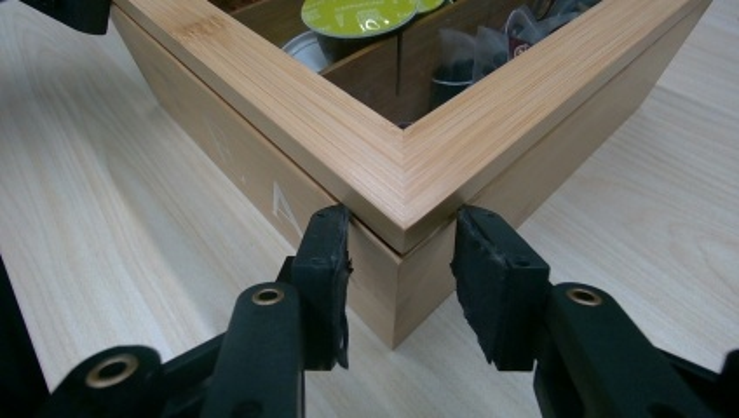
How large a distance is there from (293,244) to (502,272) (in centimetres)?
12.8

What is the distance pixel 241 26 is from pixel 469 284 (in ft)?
0.39

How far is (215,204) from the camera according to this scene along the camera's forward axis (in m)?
0.20

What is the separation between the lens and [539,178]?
158 mm

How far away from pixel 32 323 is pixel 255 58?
15.7 centimetres

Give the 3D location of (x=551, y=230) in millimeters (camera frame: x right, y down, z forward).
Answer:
(92, 11, 190)

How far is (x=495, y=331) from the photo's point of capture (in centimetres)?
7.5

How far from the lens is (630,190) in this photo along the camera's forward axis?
204mm

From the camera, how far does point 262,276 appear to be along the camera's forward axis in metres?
0.18

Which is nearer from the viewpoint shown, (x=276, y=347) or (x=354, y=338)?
(x=276, y=347)

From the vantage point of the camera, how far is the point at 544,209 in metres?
0.20

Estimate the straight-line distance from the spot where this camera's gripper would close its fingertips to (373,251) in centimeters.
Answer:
2.0

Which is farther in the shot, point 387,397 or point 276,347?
point 387,397

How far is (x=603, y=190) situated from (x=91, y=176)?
290mm

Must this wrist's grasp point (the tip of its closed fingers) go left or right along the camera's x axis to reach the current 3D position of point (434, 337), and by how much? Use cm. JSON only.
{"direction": "right", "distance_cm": 1.9}

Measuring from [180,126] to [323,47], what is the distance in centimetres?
12.3

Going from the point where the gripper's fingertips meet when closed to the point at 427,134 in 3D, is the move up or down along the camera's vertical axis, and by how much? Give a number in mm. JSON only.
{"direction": "up", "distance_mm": 29}

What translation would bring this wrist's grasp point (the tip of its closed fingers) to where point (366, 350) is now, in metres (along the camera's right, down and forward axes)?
(-0.010, 0.050, 0.044)

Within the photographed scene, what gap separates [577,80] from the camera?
0.12m

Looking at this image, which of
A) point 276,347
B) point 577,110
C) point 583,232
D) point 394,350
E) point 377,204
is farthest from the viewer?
point 583,232

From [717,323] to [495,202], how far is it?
0.413 ft

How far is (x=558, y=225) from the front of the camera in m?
0.19

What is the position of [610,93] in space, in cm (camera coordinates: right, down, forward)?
(10.4, -5.0, 16.0)

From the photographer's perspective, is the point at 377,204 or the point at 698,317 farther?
the point at 698,317

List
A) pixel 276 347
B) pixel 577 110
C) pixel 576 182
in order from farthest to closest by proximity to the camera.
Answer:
pixel 576 182 > pixel 577 110 > pixel 276 347

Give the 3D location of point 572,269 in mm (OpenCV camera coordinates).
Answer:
(96, 28, 177)

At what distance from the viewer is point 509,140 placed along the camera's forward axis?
4.07 inches
